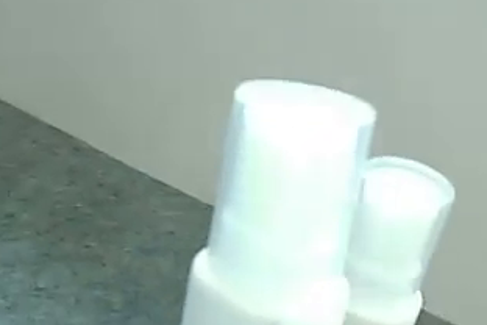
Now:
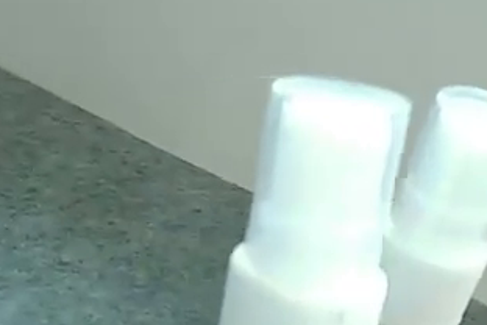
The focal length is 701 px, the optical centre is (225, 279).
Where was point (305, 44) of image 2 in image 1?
[274, 73]
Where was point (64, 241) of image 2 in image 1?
[41, 266]
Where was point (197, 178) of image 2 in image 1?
[172, 200]
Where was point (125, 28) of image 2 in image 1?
[101, 54]
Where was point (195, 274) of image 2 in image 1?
[169, 297]
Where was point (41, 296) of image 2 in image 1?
[18, 323]
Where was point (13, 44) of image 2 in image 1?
out of view
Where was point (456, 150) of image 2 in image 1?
[384, 222]
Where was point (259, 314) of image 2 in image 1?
moved
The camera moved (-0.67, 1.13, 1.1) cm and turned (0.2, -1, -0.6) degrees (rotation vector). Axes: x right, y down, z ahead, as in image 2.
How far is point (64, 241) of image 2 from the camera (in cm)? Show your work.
Match in image 1: (41, 266)
Lens distortion: small
Corrected for the turn = (41, 266) rotated by (-0.2, 1, 0.6) degrees = (54, 267)
Disparity in y = 267 − 241 = 26 px
Pixels from centre = 267 − 279 = -12 px
Depth = (focal length × move down − pixels from centre × move ahead) ÷ disparity = (701 × 1.13 − (-12) × 1.1) ÷ 26 = (792.13 − (-13.2)) ÷ 26 = 805.33 ÷ 26 = 31.0 cm
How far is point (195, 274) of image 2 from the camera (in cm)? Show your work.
Match in image 1: (169, 297)
Lens distortion: small
Corrected for the turn = (169, 297) rotated by (-0.2, 1, 0.6) degrees = (181, 299)
Disparity in y = 299 − 274 = 25 px
Pixels from centre = 299 − 279 = 20 px
Depth = (focal length × move down − pixels from centre × move ahead) ÷ disparity = (701 × 1.13 − 20 × 1.1) ÷ 25 = (792.13 − 22) ÷ 25 = 770.13 ÷ 25 = 30.8 cm
